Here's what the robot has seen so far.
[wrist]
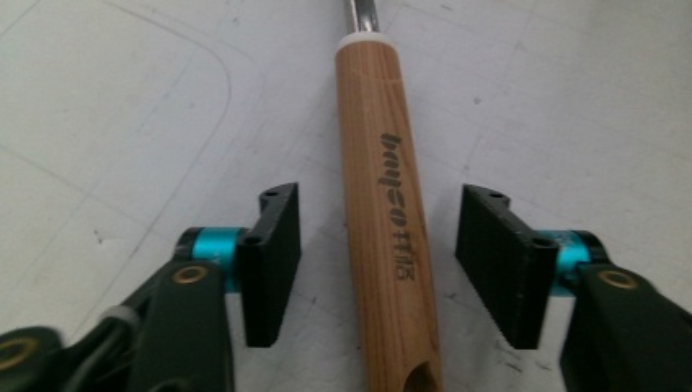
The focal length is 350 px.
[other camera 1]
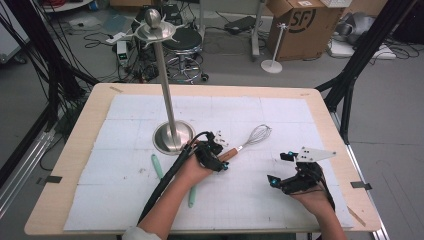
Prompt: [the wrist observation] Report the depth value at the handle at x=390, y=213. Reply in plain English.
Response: Around 0.090 m.

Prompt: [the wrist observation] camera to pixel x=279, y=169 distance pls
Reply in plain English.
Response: Depth: 0.117 m.

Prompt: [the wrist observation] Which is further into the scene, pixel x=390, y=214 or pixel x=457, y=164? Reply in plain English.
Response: Pixel x=457, y=164 is further.

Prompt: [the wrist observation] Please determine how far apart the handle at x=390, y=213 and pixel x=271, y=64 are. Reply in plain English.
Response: roughly 0.078 m

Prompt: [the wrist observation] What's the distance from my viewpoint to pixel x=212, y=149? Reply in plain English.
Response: 0.120 m from the camera.

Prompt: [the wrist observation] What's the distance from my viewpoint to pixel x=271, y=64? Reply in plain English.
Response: Somewhere near 0.132 m.

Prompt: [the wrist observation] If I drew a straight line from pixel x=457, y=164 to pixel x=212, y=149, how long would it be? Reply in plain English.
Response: Approximately 0.082 m.

